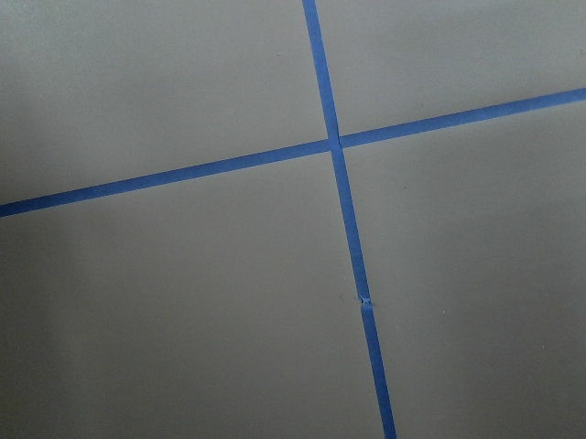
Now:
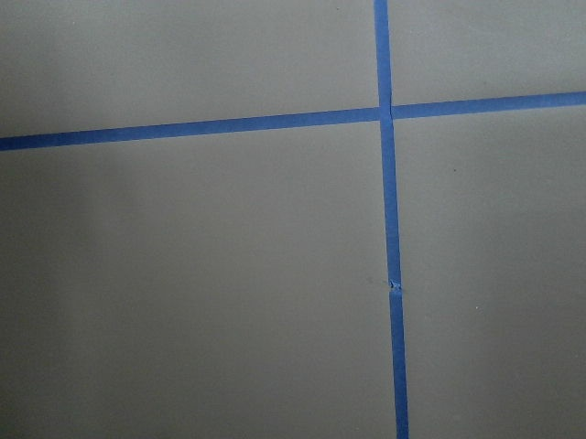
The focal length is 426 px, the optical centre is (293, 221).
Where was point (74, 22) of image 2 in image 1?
[42, 95]
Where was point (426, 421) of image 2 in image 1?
[411, 423]
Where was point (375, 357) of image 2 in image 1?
[355, 369]
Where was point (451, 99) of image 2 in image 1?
[393, 123]
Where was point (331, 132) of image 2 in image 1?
[288, 166]
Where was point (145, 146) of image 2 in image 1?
[119, 200]
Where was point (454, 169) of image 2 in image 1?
[404, 187]
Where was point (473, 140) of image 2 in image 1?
[418, 158]
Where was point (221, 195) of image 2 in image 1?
[194, 236]
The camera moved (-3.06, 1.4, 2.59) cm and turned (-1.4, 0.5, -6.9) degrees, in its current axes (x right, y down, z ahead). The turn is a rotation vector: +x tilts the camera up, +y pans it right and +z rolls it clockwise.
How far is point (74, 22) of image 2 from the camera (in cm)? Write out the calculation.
In image 1: (42, 95)
Lens distortion: small
Corrected for the turn = (42, 95) rotated by (1.4, -0.5, 6.9) degrees = (53, 53)
Disparity in y = 53 − 22 = 31 px
Pixels from centre = 53 − 221 = -168 px
Depth = (focal length × move down − pixels from centre × move ahead) / disparity = (426 × 1.4 − (-168) × 2.59) / 31 = (596.4 − (-435.12)) / 31 = 1031.52 / 31 = 33.3 cm
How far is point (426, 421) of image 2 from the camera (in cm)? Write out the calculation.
In image 1: (411, 423)
Lens distortion: small
Corrected for the turn = (411, 423) rotated by (1.4, -0.5, 6.9) degrees = (382, 422)
Disparity in x = 382 − 426 = -44 px
Pixels from centre = 382 − 293 = 89 px
Depth = (focal length × move right − pixels from centre × move ahead) / disparity = (426 × (-3.06) − 89 × 2.59) / (-44) = (-1303.56 − 230.51) / (-44) = -1534.07 / (-44) = 34.9 cm
